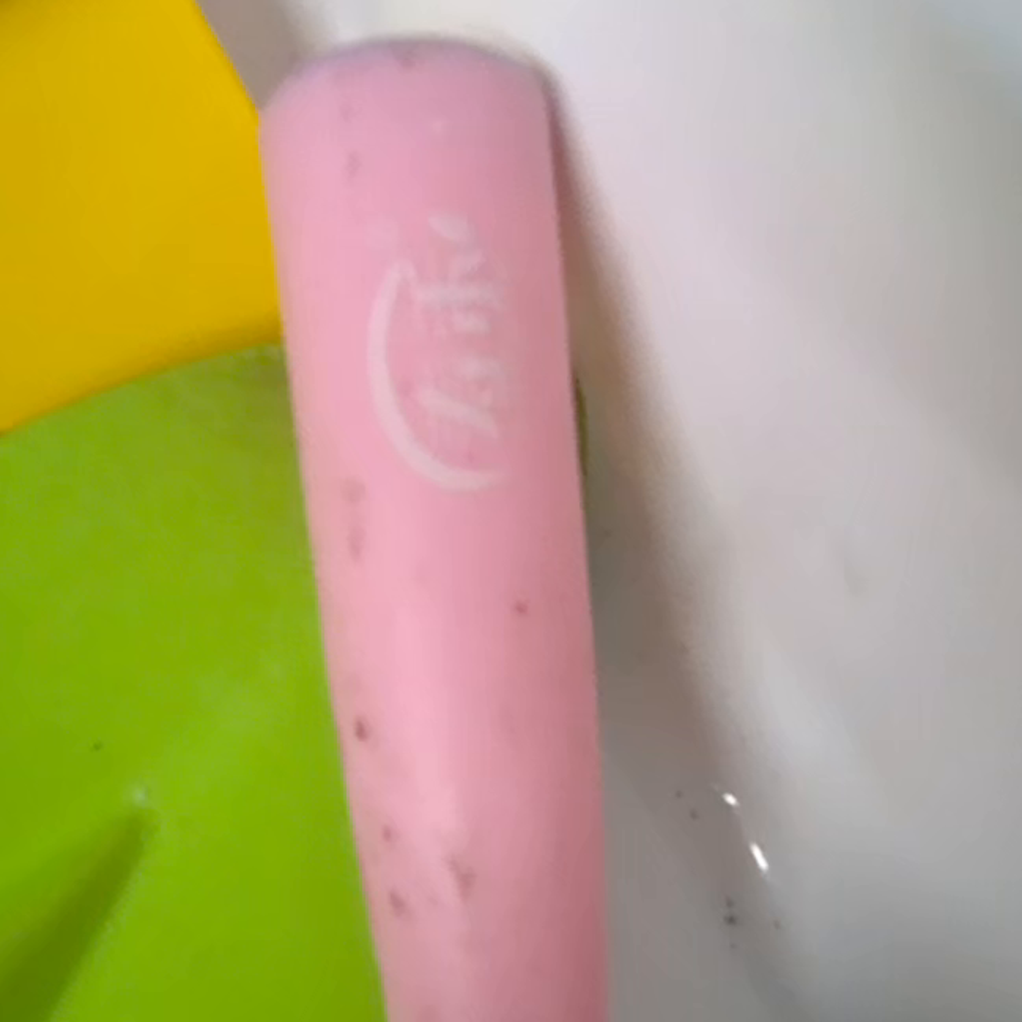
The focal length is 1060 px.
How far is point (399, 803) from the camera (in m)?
0.08
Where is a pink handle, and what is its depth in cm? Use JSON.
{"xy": [408, 131], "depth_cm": 7.0}
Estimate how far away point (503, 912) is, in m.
0.08
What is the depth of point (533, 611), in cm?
8.0
